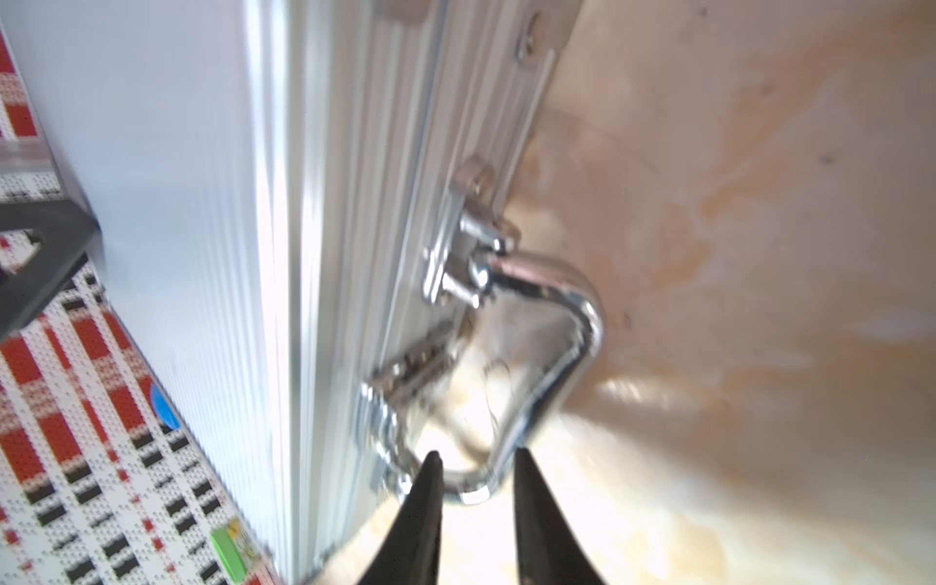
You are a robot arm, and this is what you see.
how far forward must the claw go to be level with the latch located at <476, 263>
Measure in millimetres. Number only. 8
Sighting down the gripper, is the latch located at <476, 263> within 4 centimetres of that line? no
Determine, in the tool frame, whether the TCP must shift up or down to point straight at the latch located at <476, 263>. up
